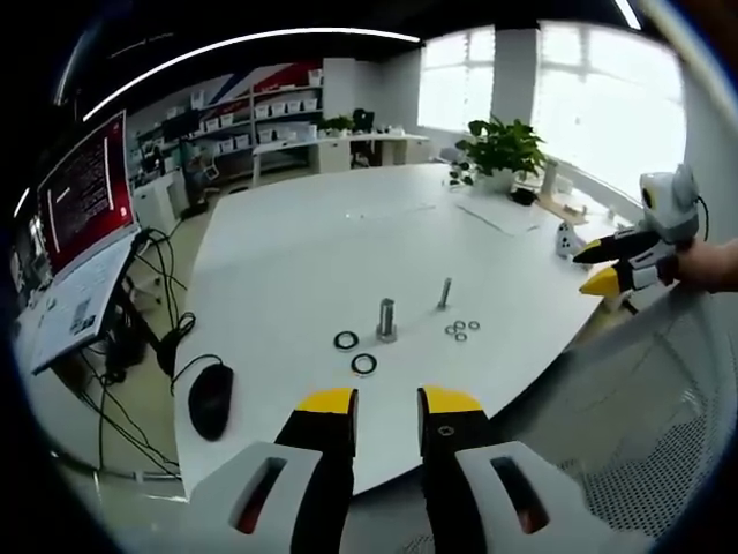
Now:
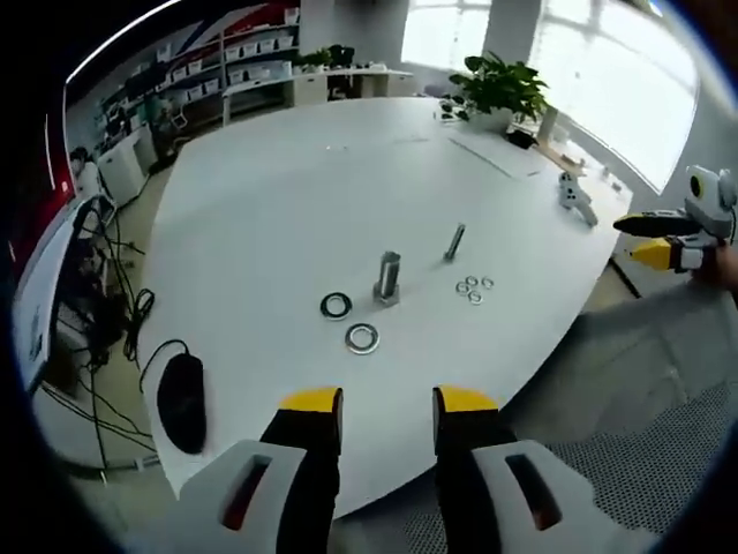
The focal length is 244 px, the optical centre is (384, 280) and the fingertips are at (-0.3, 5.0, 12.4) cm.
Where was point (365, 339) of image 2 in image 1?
[367, 365]
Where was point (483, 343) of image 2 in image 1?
[467, 373]
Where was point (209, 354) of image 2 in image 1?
[240, 368]
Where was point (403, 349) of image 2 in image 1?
[398, 374]
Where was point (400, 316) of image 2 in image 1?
[397, 350]
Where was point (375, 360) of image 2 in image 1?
[374, 382]
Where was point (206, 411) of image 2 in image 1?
[232, 408]
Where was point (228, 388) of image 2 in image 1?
[254, 394]
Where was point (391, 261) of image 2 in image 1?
[387, 304]
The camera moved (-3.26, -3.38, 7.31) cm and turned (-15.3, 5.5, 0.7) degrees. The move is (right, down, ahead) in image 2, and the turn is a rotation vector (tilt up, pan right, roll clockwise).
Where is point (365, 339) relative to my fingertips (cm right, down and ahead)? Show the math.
Same point in image 1: (367, 365)
Lens distortion: too large to triangulate
Estimated depth ≈ 25.6 cm
Right of the camera = (x - centre x) * depth / focal length = (365 - 384) * 25.6 / 244 = -2.0 cm
Down from the camera = (y - centre y) * depth / focal length = (339 - 280) * 25.6 / 244 = 6.2 cm
From the fingertips = (right, down, depth) - fingertips = (-2.0, 6.2, 25.6) - (-0.3, 5.0, 12.4) = (-1.7, 1.2, 13.2) cm
Would closing now pinch that exact spot? no
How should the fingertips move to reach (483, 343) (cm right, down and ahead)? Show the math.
Same point in image 1: (467, 373)
Lens distortion: small
Without the rotation = (467, 373) rotated by (15.3, -5.5, -0.7) degrees = (438, 302)
Disparity in x = 438 - 483 = -45 px
Pixels from centre = 438 - 384 = 54 px
Depth = (focal length * move right - pixels from centre * move ahead) / disparity = (244 * (-3.26) - 54 * 7.31) / (-45) = (-795.44 - 394.74) / (-45) = -1190.18 / (-45) = 26.4 cm
Right of the camera ≈ 11.7 cm
Down from the camera ≈ 7.4 cm
From the fingertips = (right, down, depth) - fingertips = (11.7, 7.4, 26.4) - (-0.3, 5.0, 12.4) = (12.0, 2.4, 14.0) cm
Would closing now pinch that exact spot? no
